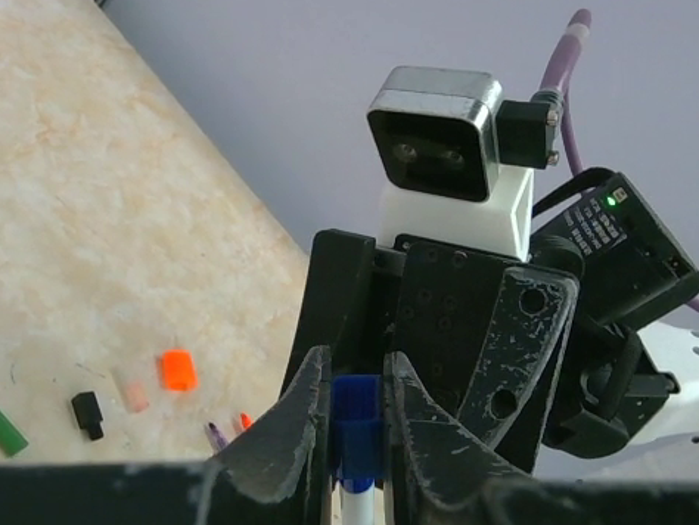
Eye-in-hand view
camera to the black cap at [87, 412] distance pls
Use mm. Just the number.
399
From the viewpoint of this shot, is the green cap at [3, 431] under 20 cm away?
No.
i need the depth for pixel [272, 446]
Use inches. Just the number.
3.4
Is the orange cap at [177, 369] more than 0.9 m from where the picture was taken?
No.
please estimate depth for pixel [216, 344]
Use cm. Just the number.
54.7
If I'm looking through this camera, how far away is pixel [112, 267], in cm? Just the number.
50.6
